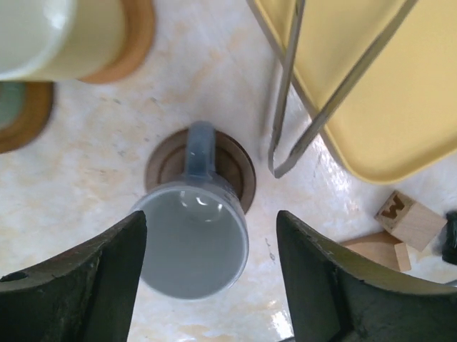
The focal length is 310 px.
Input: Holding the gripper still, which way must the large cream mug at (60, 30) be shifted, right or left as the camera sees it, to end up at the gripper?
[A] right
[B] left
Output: [A]
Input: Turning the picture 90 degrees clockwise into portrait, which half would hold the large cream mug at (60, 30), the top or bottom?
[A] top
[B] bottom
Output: [A]
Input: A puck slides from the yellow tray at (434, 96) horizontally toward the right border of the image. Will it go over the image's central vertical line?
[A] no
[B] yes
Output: [A]
